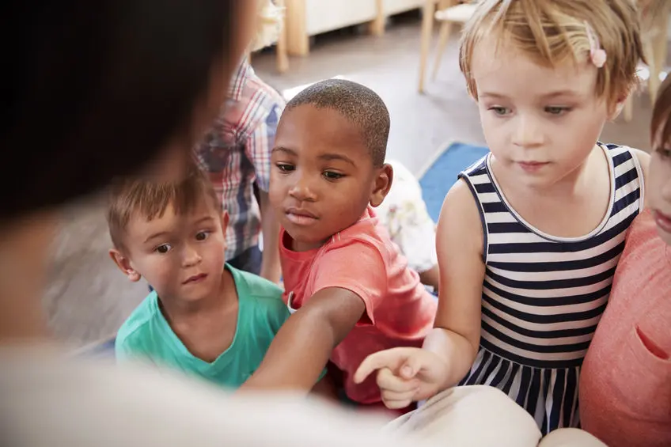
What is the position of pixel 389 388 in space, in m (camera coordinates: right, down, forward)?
(0.05, 0.16, 0.58)

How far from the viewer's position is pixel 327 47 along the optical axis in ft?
10.7

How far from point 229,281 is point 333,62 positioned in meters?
2.28

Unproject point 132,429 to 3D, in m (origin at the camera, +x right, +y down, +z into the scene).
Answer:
(-0.08, 0.08, 0.24)

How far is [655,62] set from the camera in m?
0.63

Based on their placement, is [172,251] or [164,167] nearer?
[164,167]

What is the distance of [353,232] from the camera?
72cm

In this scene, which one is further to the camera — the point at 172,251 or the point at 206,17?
the point at 172,251

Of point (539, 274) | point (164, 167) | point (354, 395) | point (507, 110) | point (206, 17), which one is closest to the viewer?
point (206, 17)

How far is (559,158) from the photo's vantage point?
57 centimetres

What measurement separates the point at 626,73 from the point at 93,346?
0.62m

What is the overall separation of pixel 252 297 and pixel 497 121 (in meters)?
0.43

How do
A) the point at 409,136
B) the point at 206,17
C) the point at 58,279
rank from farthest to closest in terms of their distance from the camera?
the point at 409,136 > the point at 58,279 > the point at 206,17

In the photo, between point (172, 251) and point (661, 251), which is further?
point (172, 251)

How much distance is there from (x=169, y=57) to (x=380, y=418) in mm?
611

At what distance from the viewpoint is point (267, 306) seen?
2.75 ft

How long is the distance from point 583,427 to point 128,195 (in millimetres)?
515

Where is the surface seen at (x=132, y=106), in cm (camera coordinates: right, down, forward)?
(-7, -4, 22)

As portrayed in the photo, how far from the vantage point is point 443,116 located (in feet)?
6.82

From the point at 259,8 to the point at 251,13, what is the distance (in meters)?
0.02

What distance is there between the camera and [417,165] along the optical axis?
1.80 meters

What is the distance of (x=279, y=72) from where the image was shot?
2725 millimetres

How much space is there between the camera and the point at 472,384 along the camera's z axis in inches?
28.0
